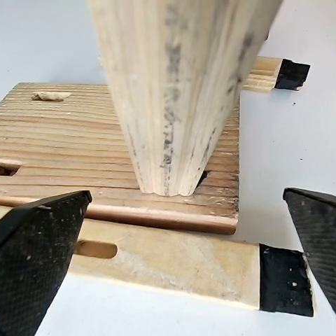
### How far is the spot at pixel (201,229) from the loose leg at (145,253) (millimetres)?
38 millimetres

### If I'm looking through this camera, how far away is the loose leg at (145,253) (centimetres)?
12.8 centimetres

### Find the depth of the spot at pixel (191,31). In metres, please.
0.055 metres

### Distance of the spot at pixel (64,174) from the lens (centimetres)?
15.7 centimetres

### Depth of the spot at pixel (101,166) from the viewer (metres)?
0.157 metres

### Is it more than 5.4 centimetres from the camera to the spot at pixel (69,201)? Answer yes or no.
yes

